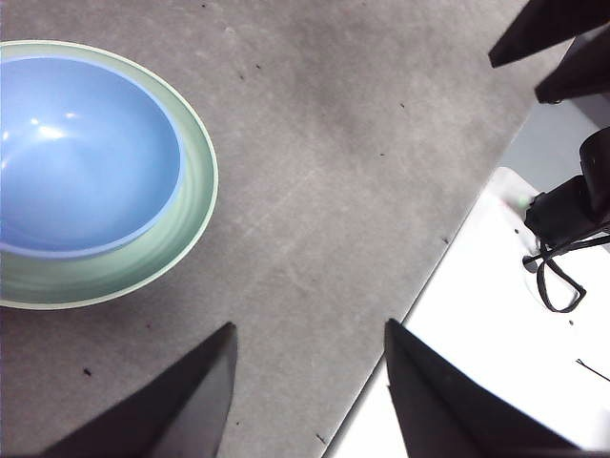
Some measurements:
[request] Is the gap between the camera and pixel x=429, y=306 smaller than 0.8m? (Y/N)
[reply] Y
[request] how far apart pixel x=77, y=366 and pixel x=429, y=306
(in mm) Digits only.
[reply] 274
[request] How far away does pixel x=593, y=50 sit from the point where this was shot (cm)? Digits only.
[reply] 17.4
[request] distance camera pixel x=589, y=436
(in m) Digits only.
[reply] 0.396
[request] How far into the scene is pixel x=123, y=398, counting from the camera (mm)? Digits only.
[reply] 265
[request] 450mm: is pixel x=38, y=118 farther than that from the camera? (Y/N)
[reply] N
